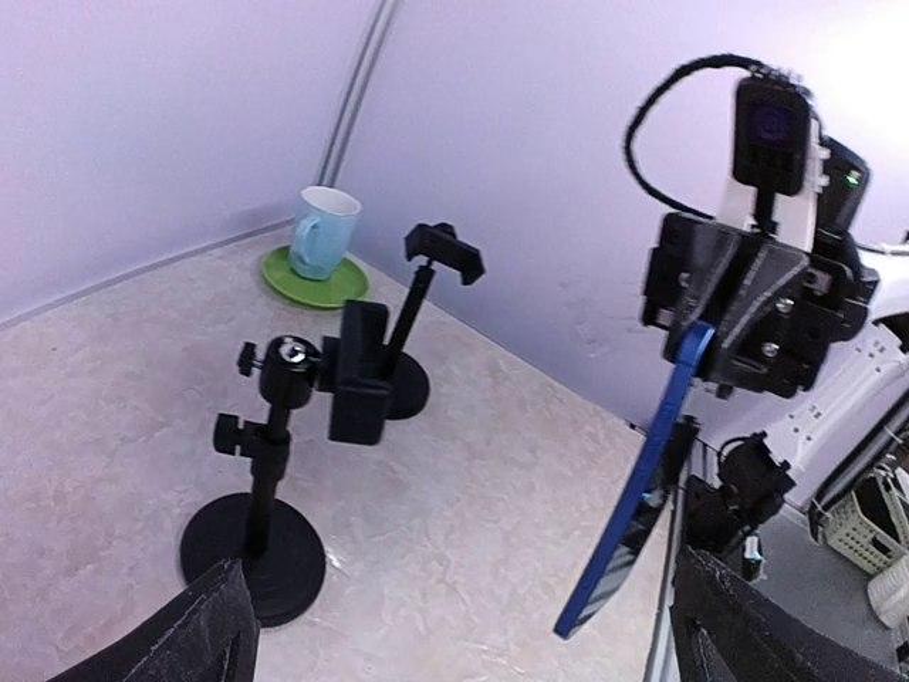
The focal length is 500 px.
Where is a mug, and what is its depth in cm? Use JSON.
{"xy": [323, 233], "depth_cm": 61.0}
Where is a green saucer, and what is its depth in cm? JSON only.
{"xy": [348, 283], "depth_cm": 68.8}
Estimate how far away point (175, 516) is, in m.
0.334
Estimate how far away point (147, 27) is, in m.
0.378
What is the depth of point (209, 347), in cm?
49.5
